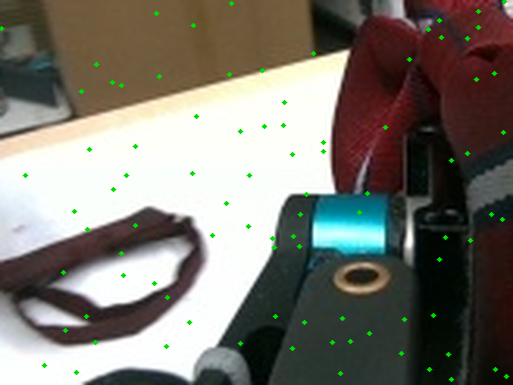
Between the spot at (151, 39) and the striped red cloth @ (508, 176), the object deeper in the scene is the spot at (151, 39).
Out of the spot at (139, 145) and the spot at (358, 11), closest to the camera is the spot at (139, 145).
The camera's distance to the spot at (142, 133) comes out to 676 mm.
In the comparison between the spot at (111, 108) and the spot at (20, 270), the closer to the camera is the spot at (20, 270).
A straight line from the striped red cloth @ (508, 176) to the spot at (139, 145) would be 605 mm long.
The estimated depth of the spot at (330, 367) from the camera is 60 mm.
